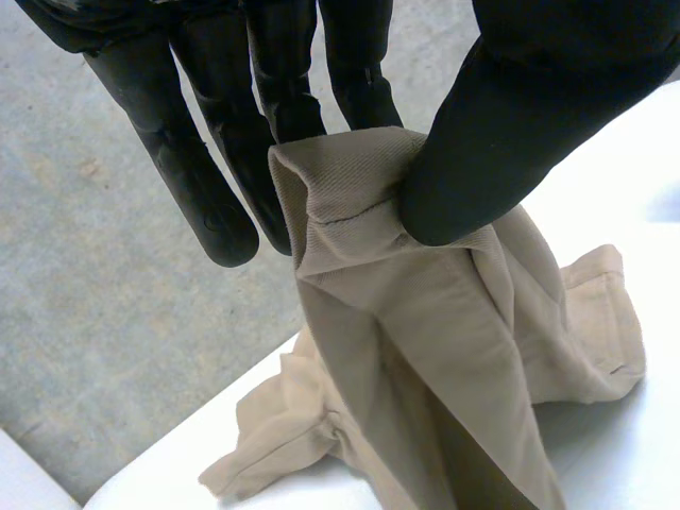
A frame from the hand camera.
1. Give me the depth of the surface at (94, 414). I need it in centimetres. Digits only.
65.0
2. Which is more close to camera, the surface at (155, 464) or the surface at (203, 381)?
surface at (155, 464)
3. Distance from the surface at (155, 464) to the surface at (184, 420)? I need it in centimetres. Digits only.
9.6
4. Find the distance between the surface at (96, 258) and the camera. I need it in centimetres. Digits only.
64.1
5. Determine whether the surface at (136, 374) is positioned at a distance of less than 30 centimetres from the camera. (Y/N)
N.
6. Please report the distance between the lens and the surface at (184, 420). I need it in centimetres. Digits only.
69.1
7. is the surface at (153, 489) further away than 100 centimetres from cam
(Y/N)
N.
